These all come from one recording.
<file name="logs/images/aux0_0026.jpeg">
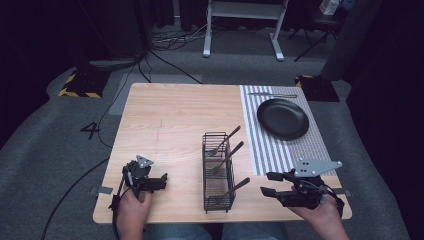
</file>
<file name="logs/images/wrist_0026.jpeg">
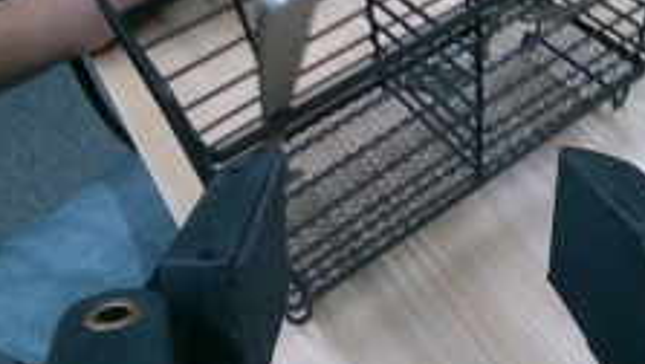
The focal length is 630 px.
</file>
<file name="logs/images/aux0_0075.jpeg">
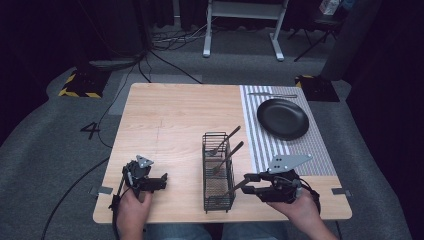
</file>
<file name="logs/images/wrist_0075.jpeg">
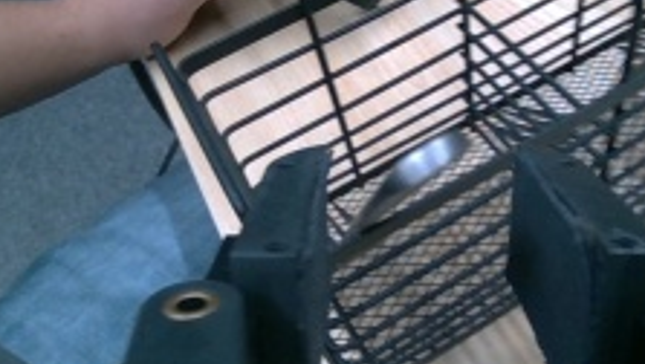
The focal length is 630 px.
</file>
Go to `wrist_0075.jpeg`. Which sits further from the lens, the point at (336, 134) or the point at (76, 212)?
Farther: the point at (76, 212)
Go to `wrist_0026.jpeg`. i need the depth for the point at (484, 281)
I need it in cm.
Estimated at 27.1 cm.
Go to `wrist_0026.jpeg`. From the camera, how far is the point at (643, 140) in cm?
It's about 29.4 cm away.
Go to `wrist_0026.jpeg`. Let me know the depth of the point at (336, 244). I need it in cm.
Looks like 29.2 cm.
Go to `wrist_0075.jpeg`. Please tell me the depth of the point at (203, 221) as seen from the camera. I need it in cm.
That's 38.2 cm.
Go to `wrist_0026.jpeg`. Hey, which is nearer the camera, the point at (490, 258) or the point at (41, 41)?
The nearer one is the point at (490, 258).
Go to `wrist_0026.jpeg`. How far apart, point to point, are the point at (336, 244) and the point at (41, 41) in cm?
That's roughly 23.0 cm.
